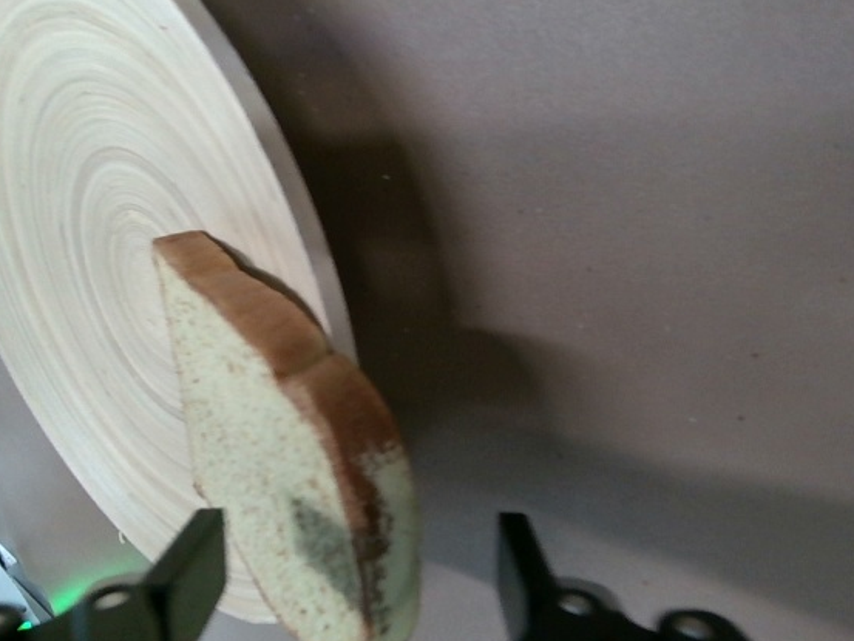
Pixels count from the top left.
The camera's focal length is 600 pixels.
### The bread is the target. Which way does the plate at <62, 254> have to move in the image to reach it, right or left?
Right.

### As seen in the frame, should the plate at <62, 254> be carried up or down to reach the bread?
Down.

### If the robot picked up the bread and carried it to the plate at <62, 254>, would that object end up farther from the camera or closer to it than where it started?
Farther.

